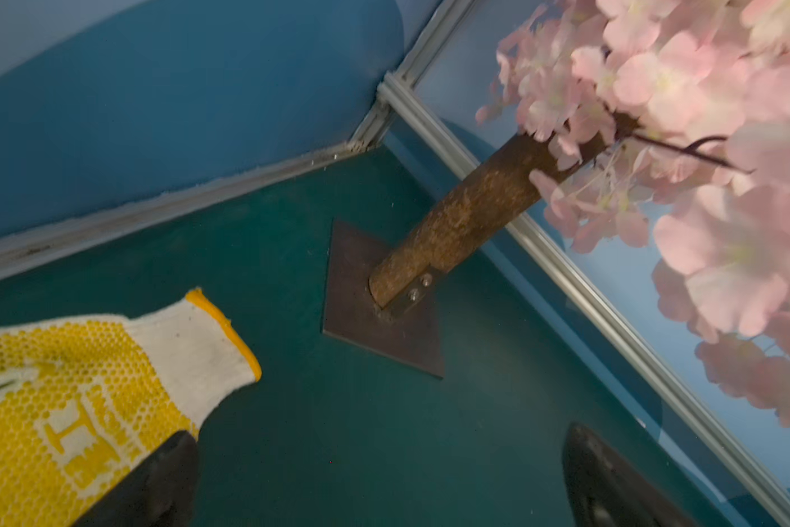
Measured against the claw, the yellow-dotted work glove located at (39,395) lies left.
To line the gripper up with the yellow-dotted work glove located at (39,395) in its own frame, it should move 6.6 inches to the left and 2.7 inches down.
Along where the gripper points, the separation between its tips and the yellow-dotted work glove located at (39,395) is 2.7 inches.
